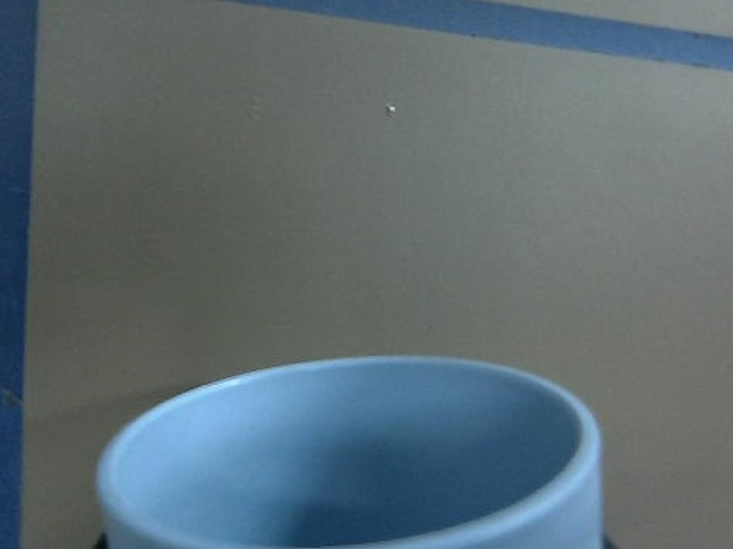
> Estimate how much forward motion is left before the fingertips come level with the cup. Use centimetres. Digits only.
2.1
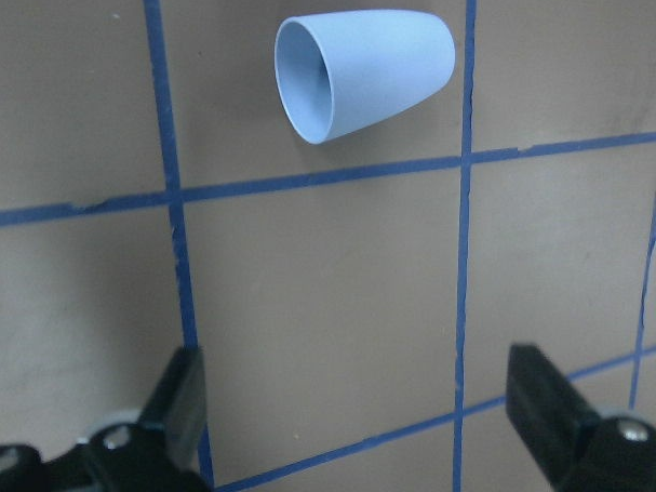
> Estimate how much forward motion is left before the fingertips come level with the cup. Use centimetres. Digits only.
16.1
